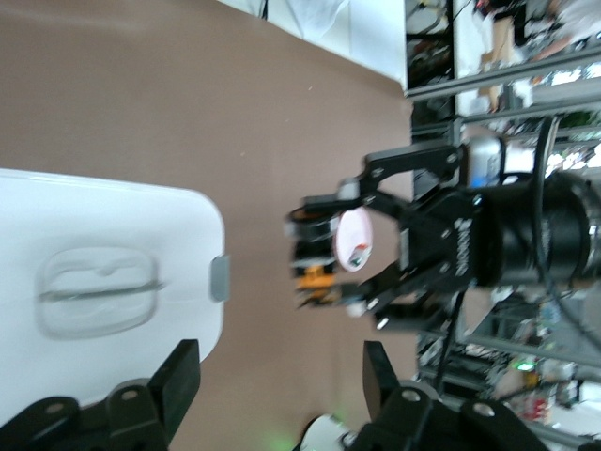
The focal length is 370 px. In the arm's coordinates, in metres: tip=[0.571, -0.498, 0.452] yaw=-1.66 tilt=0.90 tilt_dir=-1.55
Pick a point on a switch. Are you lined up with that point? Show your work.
Switch: at (317, 279)
Going straight down, the gripper lands at: (54, 297)
Offset right in the image: about 0.104 m
Offset up in the image: about 0.023 m
Image right, in the arm's axes = (cos(yaw), sin(yaw)) = (cos(-1.66), sin(-1.66)) = (-0.089, -0.996)
Image up, in the arm's axes = (-sin(yaw), cos(yaw)) = (0.996, -0.089)
Move = offset right * image right + offset up * image up = 0.104 * (-0.089, -0.996) + 0.023 * (0.996, -0.089) = (0.014, -0.106) m
Target = tip + move = (0.571, -0.498) + (0.014, -0.106) = (0.585, -0.604) m
Distance to move = sqrt(0.014^2 + (-0.106)^2) = 0.107 m
Lined up (within 0.02 m)? 0.107 >= 0.02, so no
